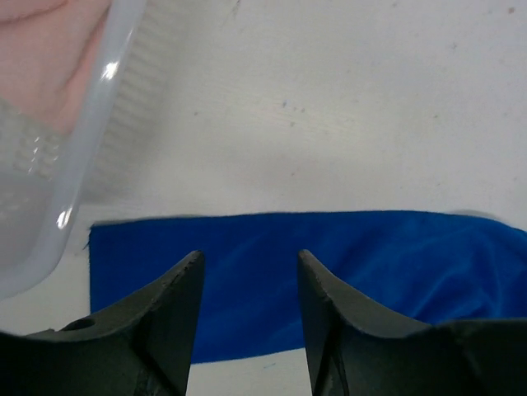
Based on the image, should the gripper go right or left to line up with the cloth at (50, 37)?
left
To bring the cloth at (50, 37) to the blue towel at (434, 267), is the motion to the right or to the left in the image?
right
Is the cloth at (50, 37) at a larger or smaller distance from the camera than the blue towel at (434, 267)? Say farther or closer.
closer
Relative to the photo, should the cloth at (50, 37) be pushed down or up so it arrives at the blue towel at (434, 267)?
down
